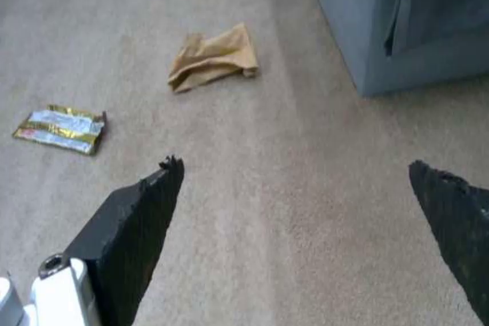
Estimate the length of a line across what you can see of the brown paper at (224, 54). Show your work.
True span ≈ 16.2 cm
Edge pixels: (172, 66), (253, 48)
Span in the image = sqrt((253 - 172)^2 + (66 - 48)^2) = 83 px
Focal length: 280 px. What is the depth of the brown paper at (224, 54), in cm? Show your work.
Depth = focal length * true span / span in the image = 280 * 16.2 / 83 = 54.7 cm
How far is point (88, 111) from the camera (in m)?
0.571
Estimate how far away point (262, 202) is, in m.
0.423
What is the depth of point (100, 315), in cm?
6.4
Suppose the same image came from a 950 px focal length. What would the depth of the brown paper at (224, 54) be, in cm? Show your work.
Depth = focal length * true span / span in the image = 950 * 16.2 / 83 = 185.4 cm
